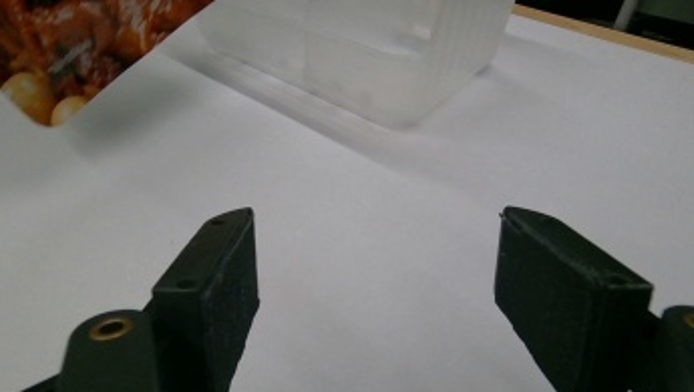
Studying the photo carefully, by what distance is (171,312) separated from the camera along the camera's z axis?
2.61 inches

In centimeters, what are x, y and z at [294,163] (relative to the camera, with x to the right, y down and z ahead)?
(-3.1, -1.9, 25.7)

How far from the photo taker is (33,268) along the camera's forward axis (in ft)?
0.664

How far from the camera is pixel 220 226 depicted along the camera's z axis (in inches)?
3.56

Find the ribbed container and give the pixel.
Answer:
(387,49)

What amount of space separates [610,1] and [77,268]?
1.850 metres

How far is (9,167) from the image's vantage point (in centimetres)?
25.5

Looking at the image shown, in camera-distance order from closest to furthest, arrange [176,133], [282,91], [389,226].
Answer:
1. [389,226]
2. [176,133]
3. [282,91]

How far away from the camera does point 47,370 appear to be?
167 millimetres

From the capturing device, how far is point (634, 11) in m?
1.419

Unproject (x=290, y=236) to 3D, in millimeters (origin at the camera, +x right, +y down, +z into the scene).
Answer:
(-28, 20, 217)

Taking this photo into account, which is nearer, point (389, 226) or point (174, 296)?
point (174, 296)

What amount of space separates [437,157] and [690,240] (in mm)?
132

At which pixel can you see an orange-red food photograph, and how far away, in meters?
(65, 27), 0.223 meters

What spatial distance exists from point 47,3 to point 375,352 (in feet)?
0.752

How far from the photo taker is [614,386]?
71mm

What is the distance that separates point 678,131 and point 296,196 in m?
0.246

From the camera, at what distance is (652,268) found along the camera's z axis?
0.669ft

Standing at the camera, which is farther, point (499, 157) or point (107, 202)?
point (499, 157)
